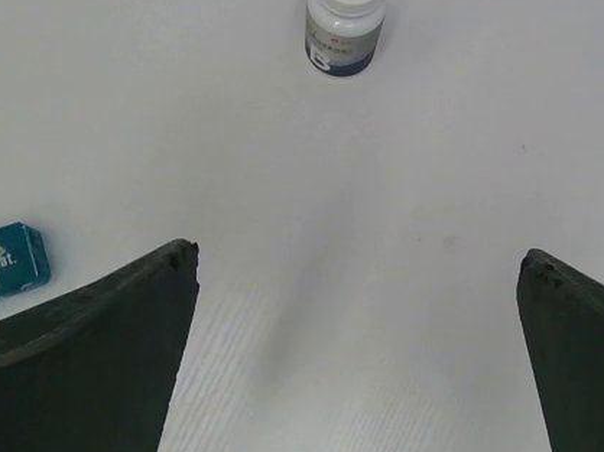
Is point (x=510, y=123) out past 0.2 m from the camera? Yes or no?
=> yes
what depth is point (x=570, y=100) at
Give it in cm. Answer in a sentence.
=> The depth of point (x=570, y=100) is 40.0 cm.
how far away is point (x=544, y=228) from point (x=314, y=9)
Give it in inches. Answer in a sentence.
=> The Euclidean distance from point (x=314, y=9) to point (x=544, y=228) measures 8.4 in.
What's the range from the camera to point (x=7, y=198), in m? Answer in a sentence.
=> Point (x=7, y=198) has a depth from the camera of 0.380 m.
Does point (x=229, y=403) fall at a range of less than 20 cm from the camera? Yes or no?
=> no
